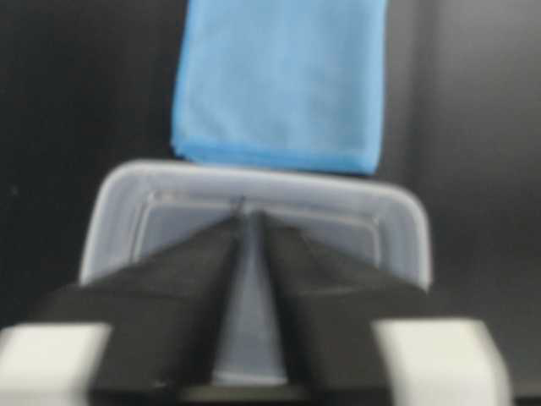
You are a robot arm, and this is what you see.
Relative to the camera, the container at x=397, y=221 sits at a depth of 14.1 inches.
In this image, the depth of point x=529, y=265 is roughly 14.1 inches.
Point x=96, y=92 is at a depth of 15.2 inches.
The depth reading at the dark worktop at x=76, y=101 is 15.1 inches.
